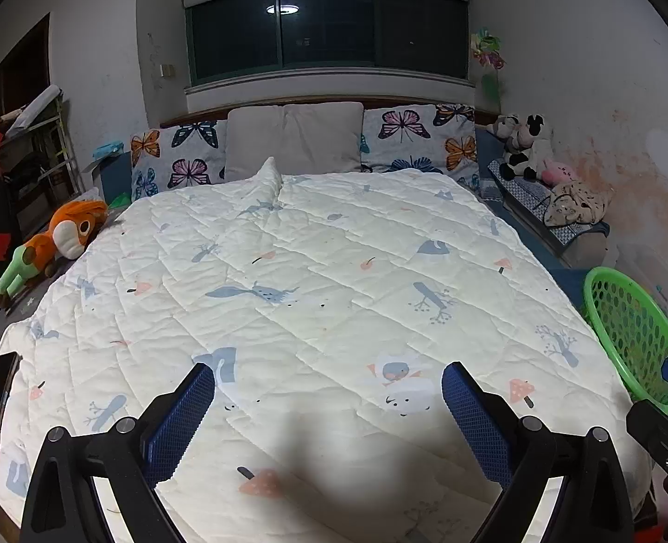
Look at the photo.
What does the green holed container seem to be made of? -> Green plastic
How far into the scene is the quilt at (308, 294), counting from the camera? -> ~28.9 centimeters
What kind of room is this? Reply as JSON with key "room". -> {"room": "bedroom"}
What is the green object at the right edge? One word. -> Basket
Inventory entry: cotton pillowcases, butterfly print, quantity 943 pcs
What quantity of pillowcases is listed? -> The listed quantity is 943 pcs.
